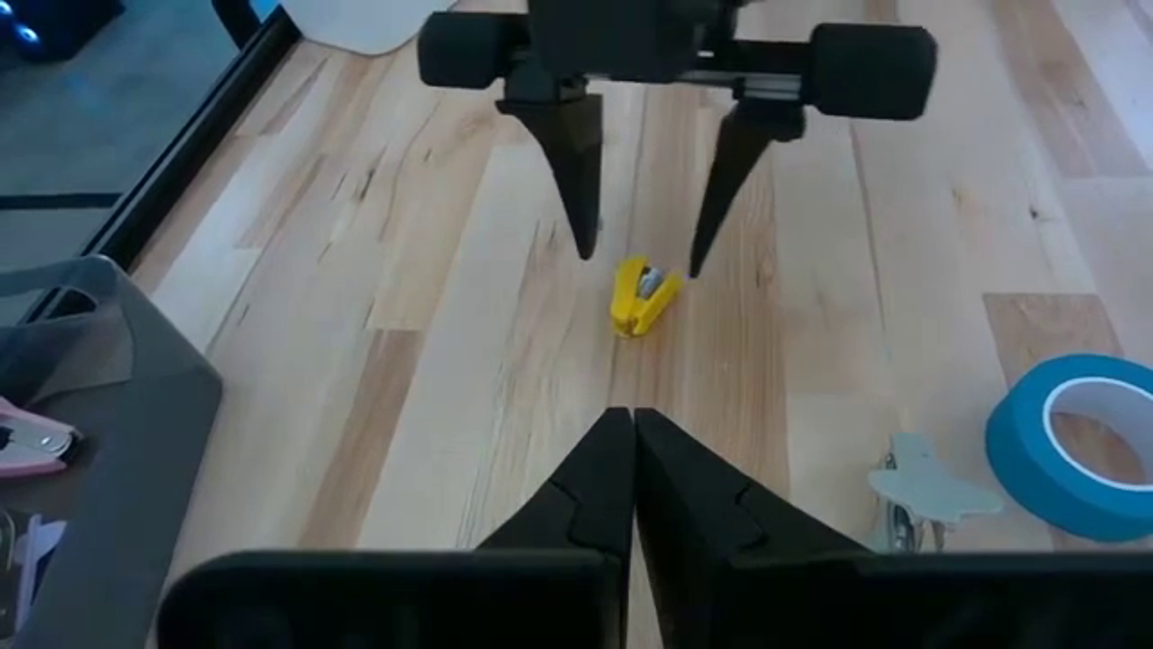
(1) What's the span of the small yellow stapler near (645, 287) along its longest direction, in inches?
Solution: ~1.4 in
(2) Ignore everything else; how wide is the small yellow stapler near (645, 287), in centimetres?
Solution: ~2.5 cm
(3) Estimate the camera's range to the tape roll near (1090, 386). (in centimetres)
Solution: ~21.1 cm
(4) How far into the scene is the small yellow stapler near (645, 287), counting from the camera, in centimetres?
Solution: ~27.8 cm
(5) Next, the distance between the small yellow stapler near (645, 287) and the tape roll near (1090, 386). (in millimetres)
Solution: ~174 mm
